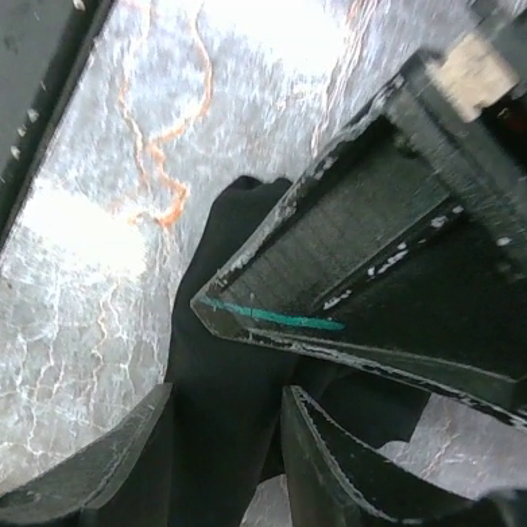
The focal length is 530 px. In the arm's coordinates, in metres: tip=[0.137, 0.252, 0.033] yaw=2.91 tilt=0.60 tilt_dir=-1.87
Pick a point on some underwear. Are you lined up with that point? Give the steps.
Underwear: at (227, 418)
Going straight down, the gripper lands at: (227, 397)
Gap right in the image ≈ -0.001 m
Gap up in the image ≈ -0.006 m
Image right, in the arm's axes = (cos(yaw), sin(yaw)) = (cos(2.91), sin(2.91)) = (-0.973, 0.230)
Image up, in the arm's axes = (-sin(yaw), cos(yaw)) = (-0.230, -0.973)
Move = gap right × image right + gap up × image up = -0.001 × (-0.973, 0.230) + (-0.006) × (-0.230, -0.973) = (0.002, 0.006) m
Target = tip + move = (0.137, 0.252) + (0.002, 0.006) = (0.139, 0.258) m
Length of the move = √(0.002² + 0.006²) = 0.006 m
Lined up (within 0.02 m)? 0.006 < 0.02, so yes
